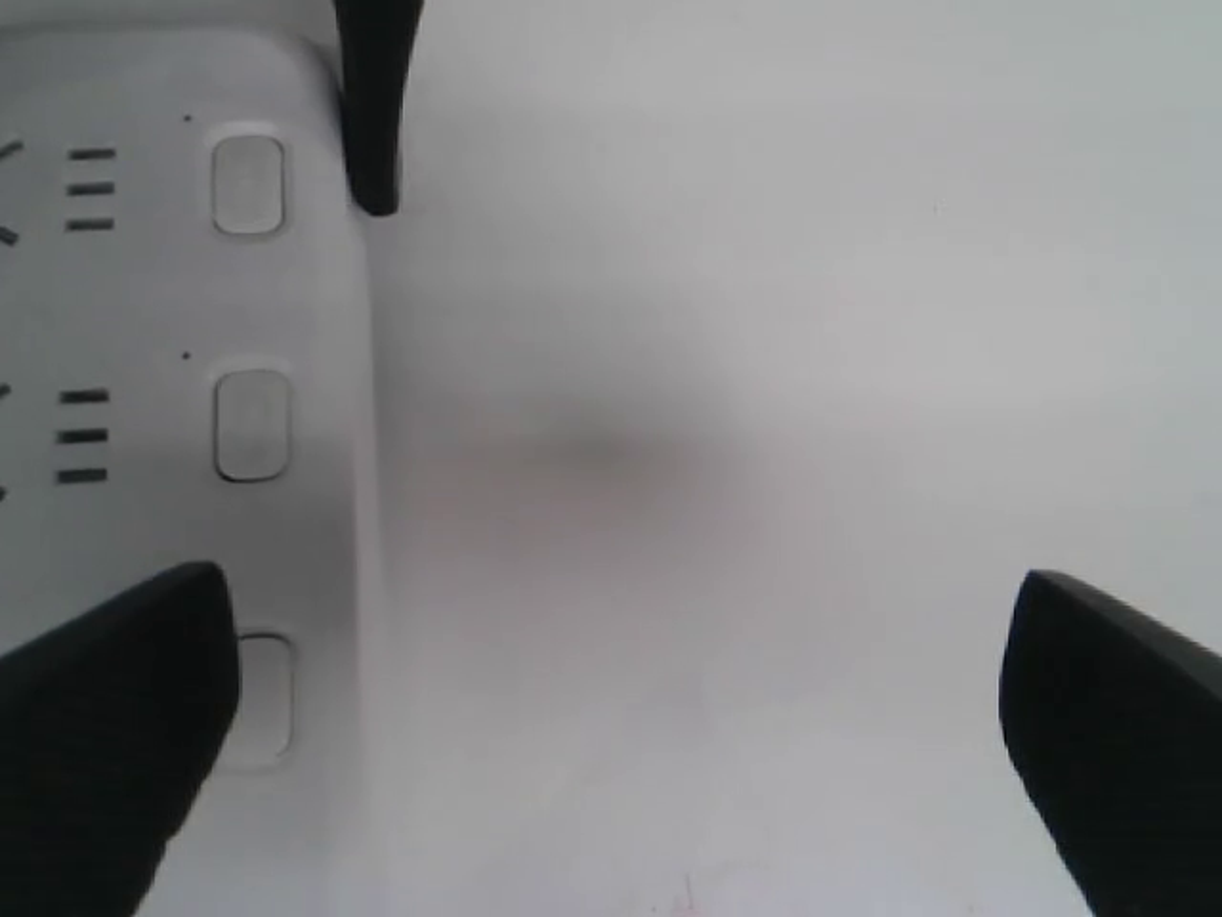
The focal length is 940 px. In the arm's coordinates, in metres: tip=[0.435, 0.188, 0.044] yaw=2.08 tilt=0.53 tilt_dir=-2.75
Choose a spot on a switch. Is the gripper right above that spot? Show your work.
Switch: at (256, 396)
Spot straight below the gripper: (588, 648)
Offset right in the image ~ -0.057 m
Offset up in the image ~ 0.041 m
Image right, in the arm's axes = (cos(yaw), sin(yaw)) = (cos(2.08), sin(2.08)) = (-0.487, 0.873)
Image up, in the arm's axes = (-sin(yaw), cos(yaw)) = (-0.873, -0.487)
Move = offset right * image right + offset up * image up = -0.057 * (-0.487, 0.873) + 0.041 * (-0.873, -0.487) = (-0.008, -0.070) m
Target = tip + move = (0.435, 0.188) + (-0.008, -0.070) = (0.427, 0.118) m
Distance to move = sqrt((-0.008)**2 + (-0.070)**2) = 0.070 m
Lined up (within 0.02 m)? 0.070 >= 0.02, so no
